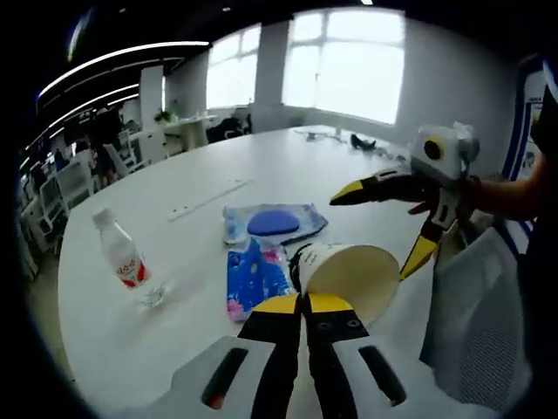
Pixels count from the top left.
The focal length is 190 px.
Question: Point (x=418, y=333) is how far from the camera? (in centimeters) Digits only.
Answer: 20.2

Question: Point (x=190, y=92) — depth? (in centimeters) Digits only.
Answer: 352.1

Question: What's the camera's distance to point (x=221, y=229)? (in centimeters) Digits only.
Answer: 38.0

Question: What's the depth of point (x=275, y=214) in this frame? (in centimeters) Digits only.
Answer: 41.9

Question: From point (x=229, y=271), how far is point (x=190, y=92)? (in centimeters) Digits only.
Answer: 538.0

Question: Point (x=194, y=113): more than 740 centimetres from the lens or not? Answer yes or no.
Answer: no

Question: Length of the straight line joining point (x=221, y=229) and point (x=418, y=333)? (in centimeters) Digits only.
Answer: 42.9

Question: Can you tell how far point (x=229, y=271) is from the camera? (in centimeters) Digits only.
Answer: 28.5

